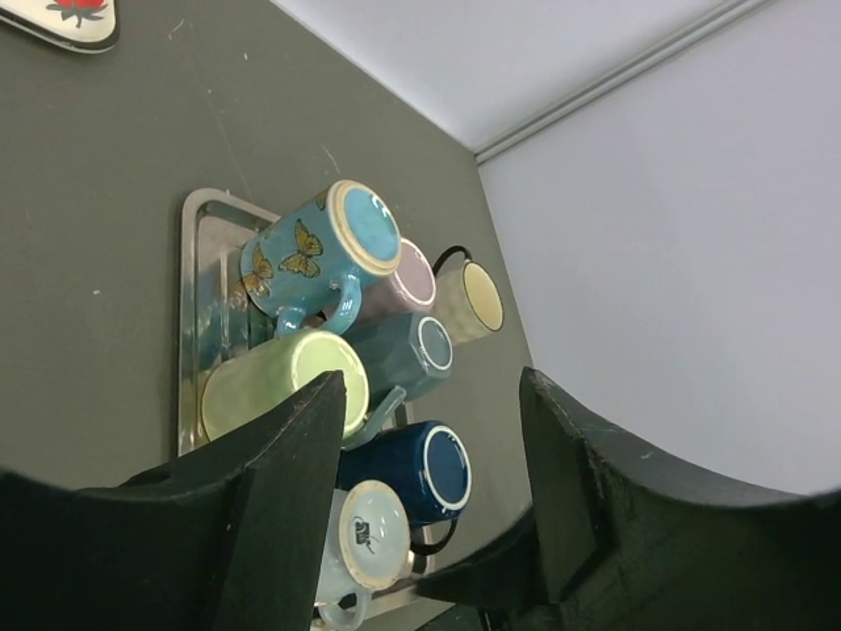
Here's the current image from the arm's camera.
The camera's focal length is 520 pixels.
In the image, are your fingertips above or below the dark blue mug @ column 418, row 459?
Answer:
Above
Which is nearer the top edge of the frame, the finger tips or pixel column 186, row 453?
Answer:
The finger tips
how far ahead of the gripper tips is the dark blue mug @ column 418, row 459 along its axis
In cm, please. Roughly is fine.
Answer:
9 cm
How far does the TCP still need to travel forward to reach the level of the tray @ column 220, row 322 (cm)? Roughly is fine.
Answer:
17 cm
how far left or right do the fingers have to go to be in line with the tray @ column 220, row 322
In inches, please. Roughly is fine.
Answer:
Left: 6 in
